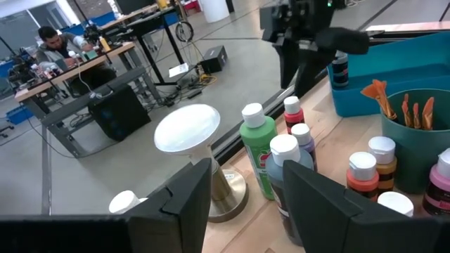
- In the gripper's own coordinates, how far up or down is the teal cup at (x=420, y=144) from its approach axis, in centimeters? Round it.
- The gripper should go 4 cm down.
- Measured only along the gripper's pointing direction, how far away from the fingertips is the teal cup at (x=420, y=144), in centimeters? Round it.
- 13 cm in the pointing direction.
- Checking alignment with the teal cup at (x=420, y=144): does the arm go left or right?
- Easy: right.
